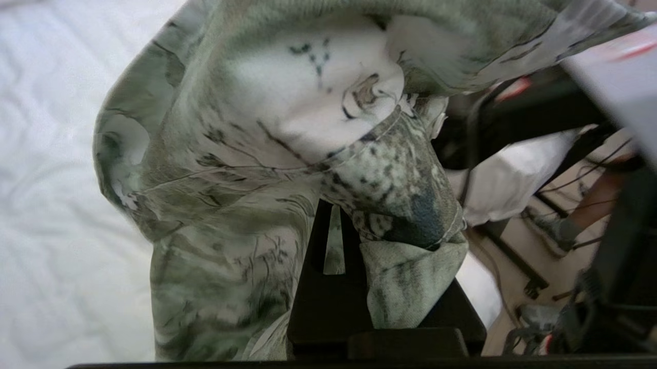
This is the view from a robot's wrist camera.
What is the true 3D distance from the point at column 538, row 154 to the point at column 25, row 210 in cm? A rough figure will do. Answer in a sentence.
It comes to 128cm.
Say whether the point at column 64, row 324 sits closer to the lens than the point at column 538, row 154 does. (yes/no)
yes
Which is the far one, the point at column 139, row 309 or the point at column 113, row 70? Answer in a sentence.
The farther one is the point at column 113, row 70.
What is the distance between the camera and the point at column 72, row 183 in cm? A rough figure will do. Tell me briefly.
About 49cm from the camera.
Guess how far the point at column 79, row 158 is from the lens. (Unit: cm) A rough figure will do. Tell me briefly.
Roughly 51cm from the viewpoint.
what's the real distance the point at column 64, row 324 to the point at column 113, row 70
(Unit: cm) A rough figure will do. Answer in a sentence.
That's roughly 48cm.
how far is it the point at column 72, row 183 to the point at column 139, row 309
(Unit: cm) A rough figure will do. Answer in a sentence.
That's roughly 23cm.
